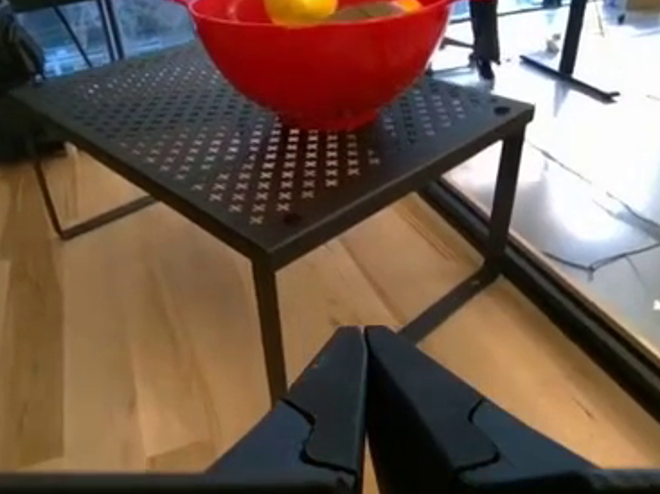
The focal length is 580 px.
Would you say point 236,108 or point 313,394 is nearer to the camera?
point 313,394

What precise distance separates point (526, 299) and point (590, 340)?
60 millimetres

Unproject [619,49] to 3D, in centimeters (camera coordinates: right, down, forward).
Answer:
(173.5, -118.7, 351.2)

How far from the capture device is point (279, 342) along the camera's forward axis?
0.939 feet

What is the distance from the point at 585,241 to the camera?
193.5 cm

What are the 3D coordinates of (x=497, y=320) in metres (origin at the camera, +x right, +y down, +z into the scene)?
(0.116, 0.051, 0.407)

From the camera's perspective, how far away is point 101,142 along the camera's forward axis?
1.150ft

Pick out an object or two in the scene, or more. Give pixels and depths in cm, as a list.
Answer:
- black perforated metal stand (267, 149): 33.1 cm
- red bowl (322, 56): 28.3 cm

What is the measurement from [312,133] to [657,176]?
2305 millimetres

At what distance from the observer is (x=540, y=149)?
98.75 inches

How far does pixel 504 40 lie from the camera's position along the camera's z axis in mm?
3696

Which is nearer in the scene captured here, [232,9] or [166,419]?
[166,419]

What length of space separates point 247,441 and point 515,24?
14.082ft

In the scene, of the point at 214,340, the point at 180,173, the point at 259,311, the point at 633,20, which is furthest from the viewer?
the point at 633,20

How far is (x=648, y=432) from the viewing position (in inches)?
12.80

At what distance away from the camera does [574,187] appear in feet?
7.32

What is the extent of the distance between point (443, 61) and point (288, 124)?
341.7 centimetres

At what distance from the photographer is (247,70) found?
0.30 meters
